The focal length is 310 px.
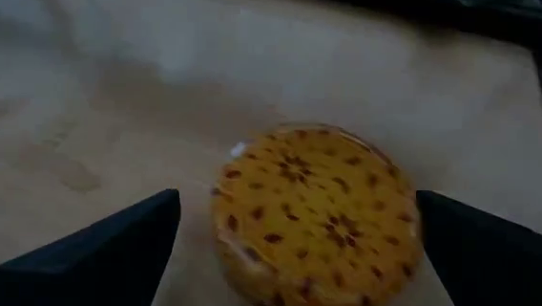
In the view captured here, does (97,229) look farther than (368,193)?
No

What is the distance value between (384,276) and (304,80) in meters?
0.139

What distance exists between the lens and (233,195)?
3.54 inches

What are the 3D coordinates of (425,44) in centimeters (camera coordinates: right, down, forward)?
(11.3, -8.0, 22.7)

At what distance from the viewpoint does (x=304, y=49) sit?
0.215 m

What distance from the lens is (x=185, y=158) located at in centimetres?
15.3

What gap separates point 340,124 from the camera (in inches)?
6.79

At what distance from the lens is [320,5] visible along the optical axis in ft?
0.825

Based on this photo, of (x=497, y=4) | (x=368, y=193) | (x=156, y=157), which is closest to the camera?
(x=368, y=193)

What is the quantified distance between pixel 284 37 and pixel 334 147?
145 mm

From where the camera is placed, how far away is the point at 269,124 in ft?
0.557

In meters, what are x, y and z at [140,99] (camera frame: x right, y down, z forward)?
(-0.075, -0.030, 0.176)

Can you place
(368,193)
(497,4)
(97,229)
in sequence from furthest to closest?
1. (497,4)
2. (368,193)
3. (97,229)

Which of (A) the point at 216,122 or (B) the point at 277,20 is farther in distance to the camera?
(B) the point at 277,20

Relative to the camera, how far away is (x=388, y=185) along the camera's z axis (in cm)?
9.6

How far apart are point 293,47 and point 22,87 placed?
16.9 centimetres

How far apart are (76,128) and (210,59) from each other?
3.53 inches

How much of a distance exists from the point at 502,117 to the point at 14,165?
0.865 feet

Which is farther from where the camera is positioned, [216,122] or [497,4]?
[497,4]

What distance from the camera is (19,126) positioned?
0.522ft

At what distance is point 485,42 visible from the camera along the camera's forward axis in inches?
9.18

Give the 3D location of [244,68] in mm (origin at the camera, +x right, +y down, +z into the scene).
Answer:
(-17, -54, 199)
